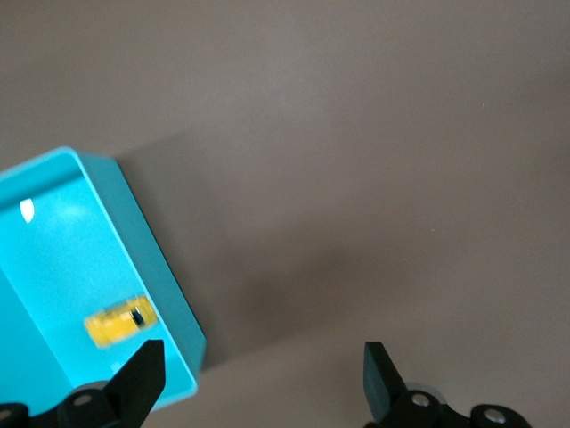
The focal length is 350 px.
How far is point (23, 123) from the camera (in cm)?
45.0
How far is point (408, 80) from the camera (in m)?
0.447
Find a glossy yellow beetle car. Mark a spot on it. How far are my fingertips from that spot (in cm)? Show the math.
Where the fingertips would meet: pixel (266, 348), depth ≈ 16.4 cm
Glossy yellow beetle car: pixel (113, 325), depth ≈ 46.8 cm
Forward = object depth - fingertip depth = 46.8 - 16.4 = 30.4 cm
Right of the fingertips ≈ -22.8 cm
Down from the fingertips ≈ 8.4 cm
Distance = √(forward² + right² + down²) = √(30.4² + (-22.8)² + 8.4²) = 38.9 cm
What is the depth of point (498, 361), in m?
0.534
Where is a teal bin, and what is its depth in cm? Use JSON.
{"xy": [80, 251], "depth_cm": 48.6}
